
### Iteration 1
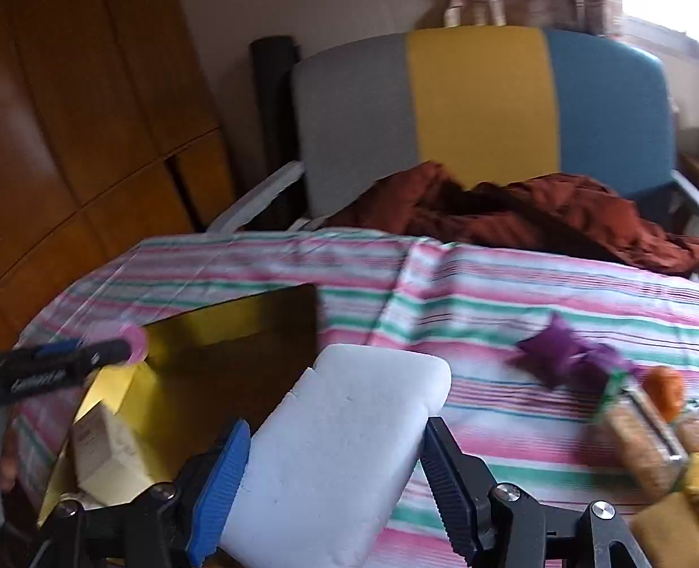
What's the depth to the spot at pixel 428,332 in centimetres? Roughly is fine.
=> 34 cm
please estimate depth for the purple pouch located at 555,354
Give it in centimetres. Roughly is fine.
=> 26 cm
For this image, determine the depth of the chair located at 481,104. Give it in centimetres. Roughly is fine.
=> 78 cm

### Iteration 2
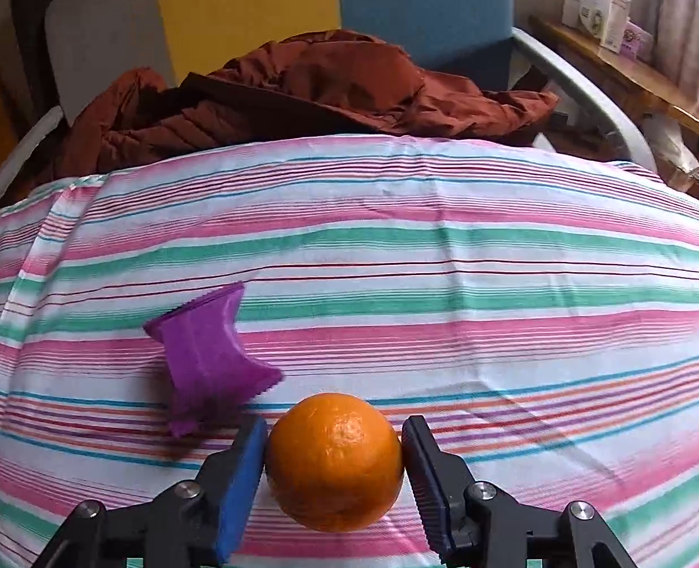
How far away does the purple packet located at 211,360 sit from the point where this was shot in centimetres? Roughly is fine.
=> 14 cm
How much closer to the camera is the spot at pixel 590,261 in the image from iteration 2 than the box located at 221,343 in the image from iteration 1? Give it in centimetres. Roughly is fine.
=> 19 cm
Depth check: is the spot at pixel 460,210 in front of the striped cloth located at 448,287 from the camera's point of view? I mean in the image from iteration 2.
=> No
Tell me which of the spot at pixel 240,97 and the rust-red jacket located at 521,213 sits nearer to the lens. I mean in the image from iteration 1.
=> The rust-red jacket located at 521,213
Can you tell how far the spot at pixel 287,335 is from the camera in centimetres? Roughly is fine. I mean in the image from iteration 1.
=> 37 cm
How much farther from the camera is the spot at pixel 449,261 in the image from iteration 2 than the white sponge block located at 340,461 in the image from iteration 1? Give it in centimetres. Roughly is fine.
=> 10 cm
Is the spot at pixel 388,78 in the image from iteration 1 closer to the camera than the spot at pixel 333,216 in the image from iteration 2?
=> No
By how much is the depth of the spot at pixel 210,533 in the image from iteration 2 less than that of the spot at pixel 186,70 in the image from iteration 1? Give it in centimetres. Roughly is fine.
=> 107 cm
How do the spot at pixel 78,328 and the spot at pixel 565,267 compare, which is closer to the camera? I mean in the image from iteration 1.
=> The spot at pixel 565,267
